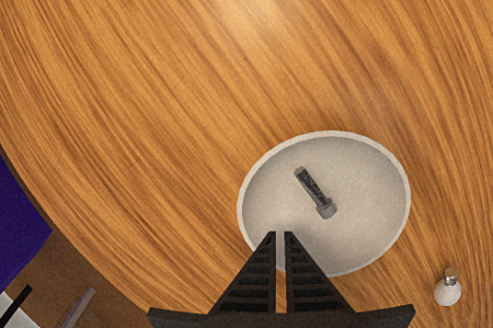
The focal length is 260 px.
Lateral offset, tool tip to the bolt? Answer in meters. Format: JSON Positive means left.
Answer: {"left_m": -0.027}
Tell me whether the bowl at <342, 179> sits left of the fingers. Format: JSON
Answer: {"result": false}
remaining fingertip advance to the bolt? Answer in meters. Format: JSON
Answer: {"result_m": 0.016}
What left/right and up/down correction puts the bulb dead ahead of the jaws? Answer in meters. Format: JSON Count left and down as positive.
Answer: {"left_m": -0.154, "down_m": 0.081}
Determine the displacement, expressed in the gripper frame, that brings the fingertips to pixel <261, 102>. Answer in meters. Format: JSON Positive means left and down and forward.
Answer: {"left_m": 0.011, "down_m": -0.072, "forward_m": 0.031}
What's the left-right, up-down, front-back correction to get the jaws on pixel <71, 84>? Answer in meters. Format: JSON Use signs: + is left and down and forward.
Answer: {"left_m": 0.159, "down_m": -0.096, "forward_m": 0.038}
